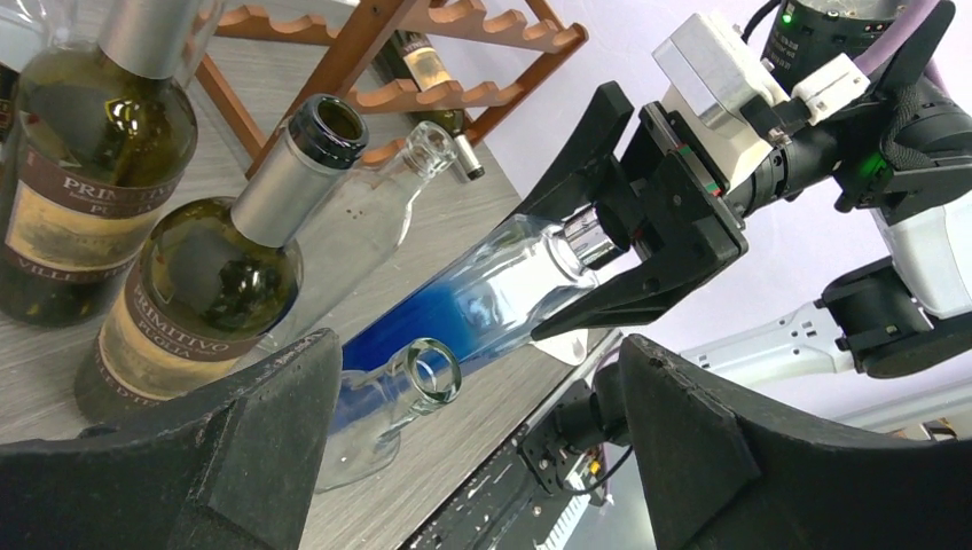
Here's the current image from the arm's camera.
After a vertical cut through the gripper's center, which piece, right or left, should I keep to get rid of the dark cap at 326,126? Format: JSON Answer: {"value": "right"}
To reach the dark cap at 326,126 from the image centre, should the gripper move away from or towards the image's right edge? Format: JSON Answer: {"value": "away from"}
